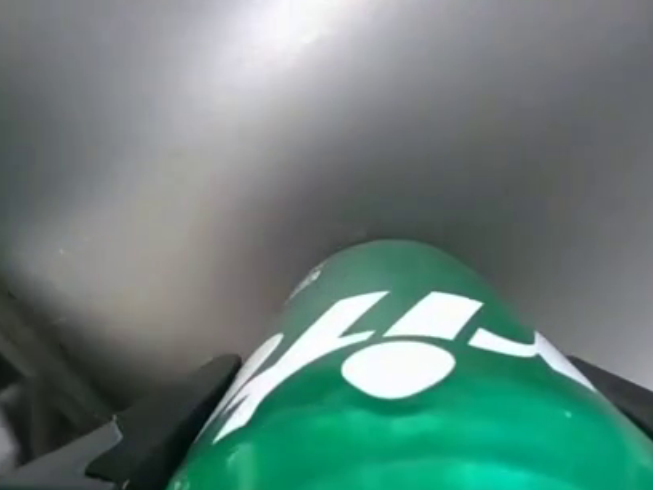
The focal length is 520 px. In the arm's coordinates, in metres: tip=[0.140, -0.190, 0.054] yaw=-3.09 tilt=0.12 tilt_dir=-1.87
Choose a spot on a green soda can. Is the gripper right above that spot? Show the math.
Green soda can: at (407, 425)
Spot straight below the gripper: (370, 301)
Offset right in the image: about -0.005 m (as if seen from straight overhead; perspective puts the point's pixel right of the landing spot)
Offset up in the image: about 0.017 m (as if seen from straight overhead; perspective puts the point's pixel below the landing spot)
Image right, in the arm's axes = (cos(yaw), sin(yaw)) = (cos(-3.09), sin(-3.09)) = (-0.999, -0.052)
Image up, in the arm's axes = (-sin(yaw), cos(yaw)) = (0.052, -0.999)
Move = offset right * image right + offset up * image up = -0.005 * (-0.999, -0.052) + 0.017 * (0.052, -0.999) = (0.006, -0.017) m
Target = tip + move = (0.140, -0.190) + (0.006, -0.017) = (0.146, -0.207) m
Length of the move = sqrt(0.006^2 + (-0.017)^2) = 0.018 m
Lined up (within 0.02 m)? 0.018 < 0.02, so yes
